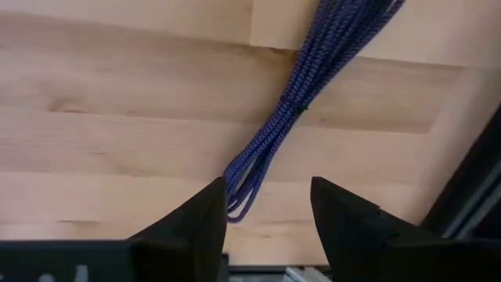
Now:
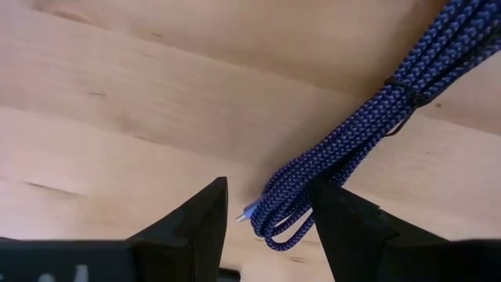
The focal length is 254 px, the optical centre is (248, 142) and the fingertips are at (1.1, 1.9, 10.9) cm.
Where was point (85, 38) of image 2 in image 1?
[85, 121]
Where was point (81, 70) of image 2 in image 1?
[86, 141]
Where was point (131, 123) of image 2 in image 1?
[126, 167]
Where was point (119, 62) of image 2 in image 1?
[110, 131]
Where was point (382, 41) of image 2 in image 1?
[262, 88]
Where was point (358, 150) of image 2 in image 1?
[271, 146]
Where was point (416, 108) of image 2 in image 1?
[300, 114]
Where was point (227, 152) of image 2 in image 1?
[191, 174]
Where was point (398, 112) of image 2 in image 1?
[289, 118]
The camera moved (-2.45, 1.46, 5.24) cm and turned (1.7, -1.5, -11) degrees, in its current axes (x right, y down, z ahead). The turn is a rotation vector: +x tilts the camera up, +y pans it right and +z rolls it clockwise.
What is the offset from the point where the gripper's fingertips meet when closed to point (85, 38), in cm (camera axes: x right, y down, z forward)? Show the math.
In image 1: (85, 121)
Lens distortion: small
With the camera's turn undone = (85, 121) rotated by (-1.7, 1.5, 11) degrees = (101, 99)
Disparity in y = 99 - 38 = 61 px
Pixels from centre = 99 - 142 = -43 px
Depth = (focal length × move down - pixels from centre × move ahead) / disparity = (254 × 1.46 - (-43) × 5.24) / 61 = (370.84 - (-225.32)) / 61 = 596.16 / 61 = 9.8 cm
Right of the camera = (x - centre x) × depth / focal length = (85 - 248) × 9.8 / 254 = -6.3 cm
Down from the camera = (y - centre y) × depth / focal length = (38 - 142) × 9.8 / 254 = -4.0 cm
Offset = (right, down, depth) - fingertips = (-6.3, -4.0, 9.8) - (1.1, 1.9, 10.9) = (-7.4, -5.9, -1.1) cm
Would closing now pinch that exact spot? no
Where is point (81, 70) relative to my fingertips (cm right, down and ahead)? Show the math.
In image 1: (86, 141)
Lens distortion: small
With the camera's turn undone = (86, 141) rotated by (-1.7, 1.5, 11) degrees = (98, 119)
Disparity in y = 119 - 70 = 49 px
Pixels from centre = 119 - 142 = -23 px
Depth = (focal length × move down - pixels from centre × move ahead) / disparity = (254 × 1.46 - (-23) × 5.24) / 49 = (370.84 - (-120.52)) / 49 = 491.36 / 49 = 10.0 cm
Right of the camera = (x - centre x) × depth / focal length = (81 - 248) × 10.0 / 254 = -6.6 cm
Down from the camera = (y - centre y) × depth / focal length = (70 - 142) × 10.0 / 254 = -2.8 cm
Offset = (right, down, depth) - fingertips = (-6.6, -2.8, 10.0) - (1.1, 1.9, 10.9) = (-7.7, -4.7, -0.9) cm
Would closing now pinch that exact spot? no
